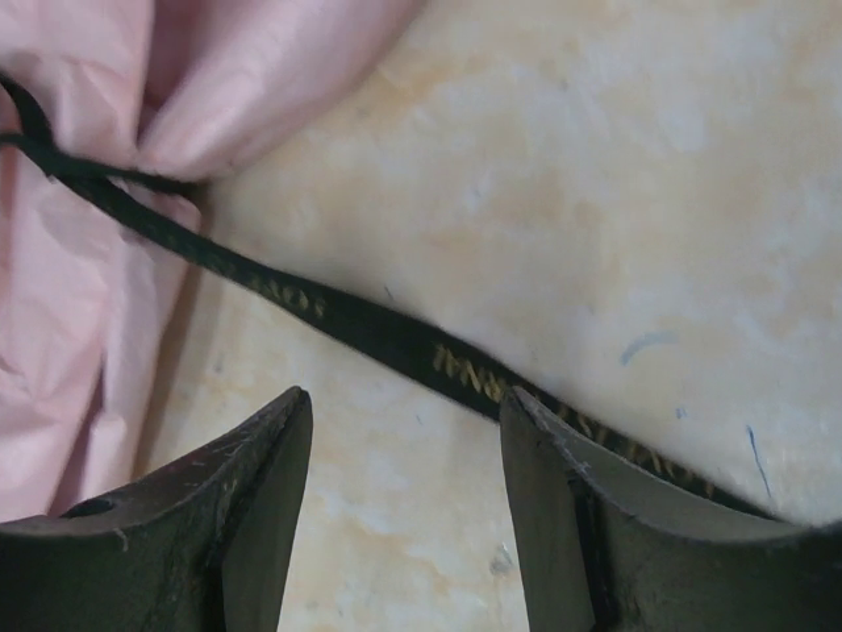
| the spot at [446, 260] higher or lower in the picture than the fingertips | Higher |
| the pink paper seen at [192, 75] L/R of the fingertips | Left |
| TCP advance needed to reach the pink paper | 13.4 cm |
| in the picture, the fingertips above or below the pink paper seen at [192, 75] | Below |
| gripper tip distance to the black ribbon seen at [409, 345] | 8.9 cm |
